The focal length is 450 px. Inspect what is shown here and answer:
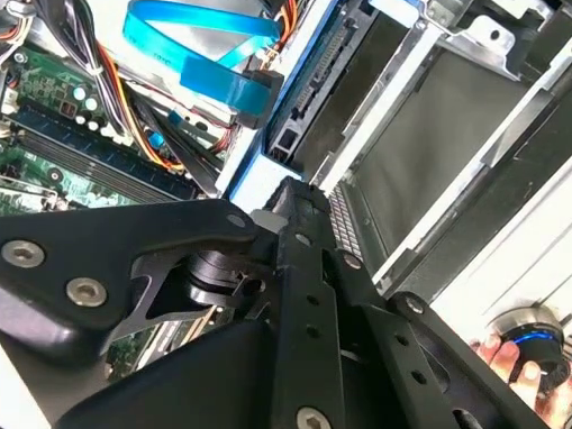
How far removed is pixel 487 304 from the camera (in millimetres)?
425

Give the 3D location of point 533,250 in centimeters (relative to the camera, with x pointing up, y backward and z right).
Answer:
(-3.2, -39.7, 21.7)

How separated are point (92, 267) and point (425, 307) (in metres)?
0.09

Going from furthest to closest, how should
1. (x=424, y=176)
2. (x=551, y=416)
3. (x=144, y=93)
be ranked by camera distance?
(x=551, y=416) → (x=144, y=93) → (x=424, y=176)

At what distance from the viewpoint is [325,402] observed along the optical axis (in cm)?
6.8

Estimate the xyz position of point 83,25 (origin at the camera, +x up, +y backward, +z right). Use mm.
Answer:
(98, -229, -105)

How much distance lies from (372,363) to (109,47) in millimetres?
293

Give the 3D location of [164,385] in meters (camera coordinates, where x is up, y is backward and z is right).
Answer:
(-0.026, -0.065, -0.018)

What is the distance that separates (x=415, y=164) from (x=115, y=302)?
0.22m

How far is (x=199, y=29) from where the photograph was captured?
30.0 cm

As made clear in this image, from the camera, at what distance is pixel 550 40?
0.15 meters

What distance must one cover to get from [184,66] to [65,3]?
11.0 centimetres

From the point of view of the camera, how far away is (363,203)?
30.4 cm

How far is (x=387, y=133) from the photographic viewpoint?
324 millimetres

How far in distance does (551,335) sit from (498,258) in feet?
0.29

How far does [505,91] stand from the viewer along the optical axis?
18.8 centimetres

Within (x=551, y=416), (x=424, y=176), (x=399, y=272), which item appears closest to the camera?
(x=399, y=272)

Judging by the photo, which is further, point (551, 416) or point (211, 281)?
point (551, 416)

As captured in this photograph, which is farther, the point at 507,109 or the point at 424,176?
the point at 424,176

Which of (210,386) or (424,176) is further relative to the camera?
(424,176)

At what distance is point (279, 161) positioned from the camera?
18.4cm

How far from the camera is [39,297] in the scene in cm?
6.4
